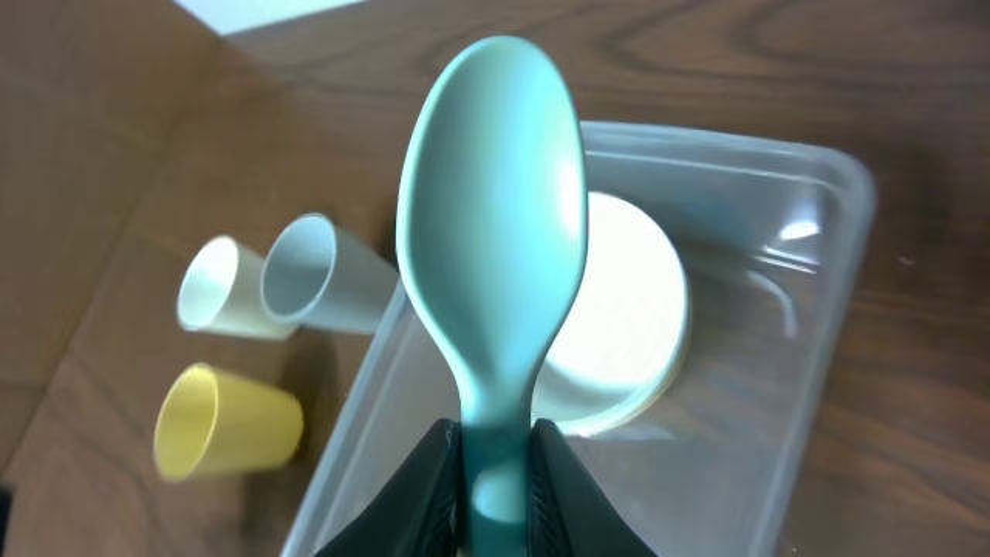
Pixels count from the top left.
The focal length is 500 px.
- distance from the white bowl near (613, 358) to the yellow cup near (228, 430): 26.0 cm.
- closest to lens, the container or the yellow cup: The container.
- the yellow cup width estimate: 6.8 cm.
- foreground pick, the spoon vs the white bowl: The spoon.
